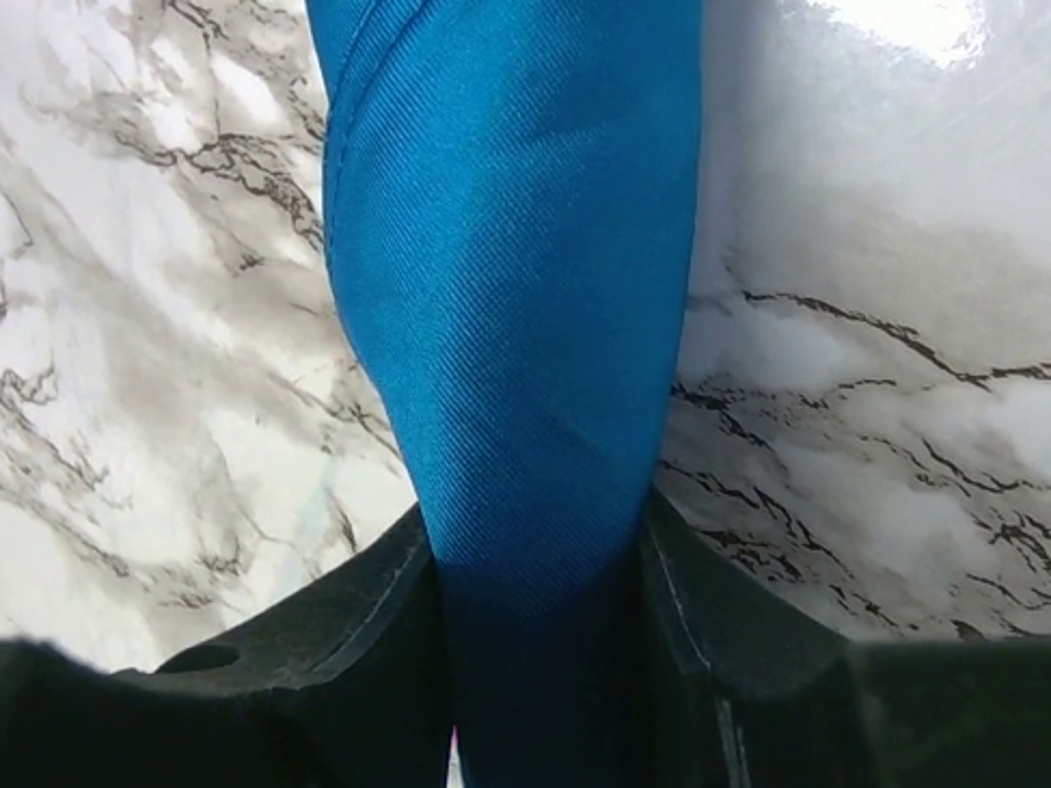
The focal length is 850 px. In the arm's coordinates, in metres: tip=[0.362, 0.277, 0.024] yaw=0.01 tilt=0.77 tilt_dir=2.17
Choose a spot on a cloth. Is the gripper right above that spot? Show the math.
Cloth: pixel (506, 7)
Going straight down, the gripper lands at: (576, 477)
Offset right in the picture ~ 0.014 m (measured in the arm's xy plane; from this camera angle, the point appears left of the landing spot)
Offset up in the picture ~ 0.074 m
Picture right, in the arm's axes = (cos(yaw), sin(yaw)) = (cos(0.01), sin(0.01)) = (1.000, 0.010)
Picture up, in the arm's axes = (-sin(yaw), cos(yaw)) = (-0.010, 1.000)
Move = offset right * picture right + offset up * picture up = 0.014 * (1.000, 0.010) + 0.074 * (-0.010, 1.000) = (0.013, 0.074) m
Target = tip + move = (0.362, 0.277) + (0.013, 0.074) = (0.375, 0.351) m
Distance to move = sqrt(0.013**2 + 0.074**2) = 0.075 m
Lined up (within 0.02 m)? 0.075 >= 0.02, so no
